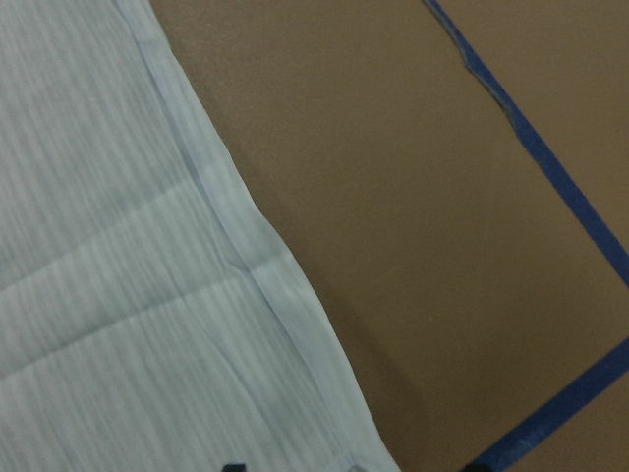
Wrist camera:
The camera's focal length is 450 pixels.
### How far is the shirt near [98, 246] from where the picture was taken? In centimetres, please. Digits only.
17.6

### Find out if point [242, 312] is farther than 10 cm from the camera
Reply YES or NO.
YES

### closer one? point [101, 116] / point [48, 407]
point [48, 407]

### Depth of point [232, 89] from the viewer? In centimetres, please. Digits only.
20.1

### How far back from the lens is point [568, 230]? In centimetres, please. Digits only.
20.1

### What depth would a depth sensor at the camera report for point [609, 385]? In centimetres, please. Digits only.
18.5

